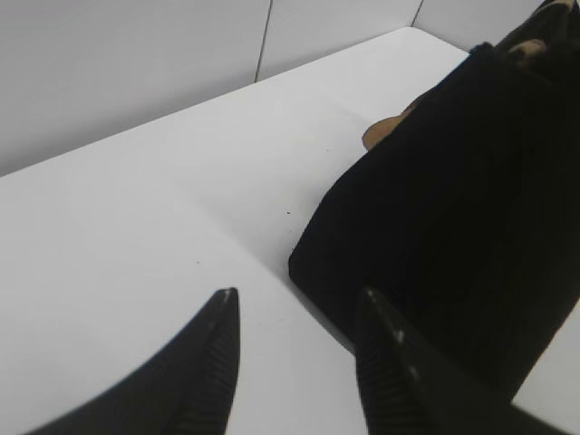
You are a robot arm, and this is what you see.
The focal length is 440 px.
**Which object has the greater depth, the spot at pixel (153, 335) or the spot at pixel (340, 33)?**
Probably the spot at pixel (340, 33).

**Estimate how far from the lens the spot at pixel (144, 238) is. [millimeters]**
The spot at pixel (144, 238) sits about 322 millimetres away.

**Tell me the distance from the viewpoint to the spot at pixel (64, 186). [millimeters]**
That's 336 millimetres.

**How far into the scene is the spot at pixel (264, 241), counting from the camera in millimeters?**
Roughly 352 millimetres.

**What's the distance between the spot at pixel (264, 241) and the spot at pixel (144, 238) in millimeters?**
Somewhere around 90 millimetres.

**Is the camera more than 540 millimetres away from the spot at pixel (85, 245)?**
no

